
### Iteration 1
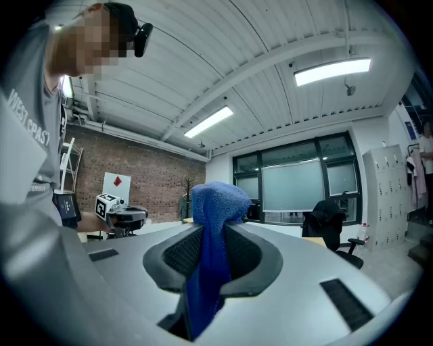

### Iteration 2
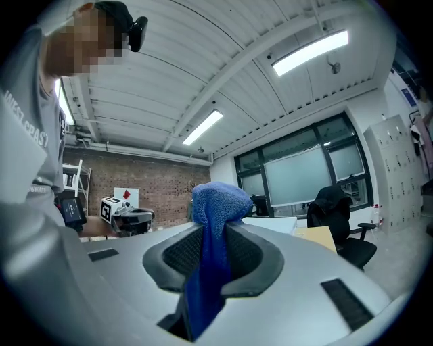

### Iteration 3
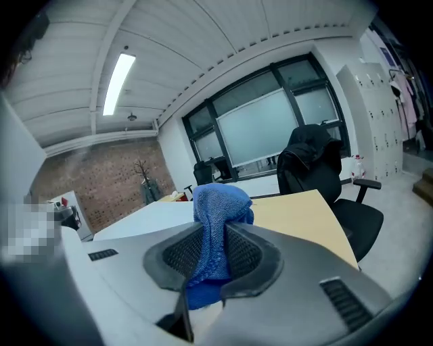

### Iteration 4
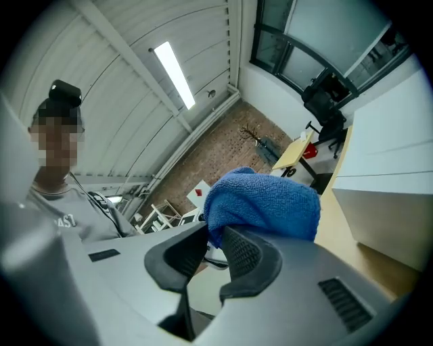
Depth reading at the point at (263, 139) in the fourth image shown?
approx. 2.53 meters

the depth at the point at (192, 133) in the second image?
approx. 2.03 meters

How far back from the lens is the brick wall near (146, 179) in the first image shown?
approx. 2.52 meters

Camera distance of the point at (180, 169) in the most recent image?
approx. 2.96 meters

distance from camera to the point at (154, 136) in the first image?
approx. 2.85 meters

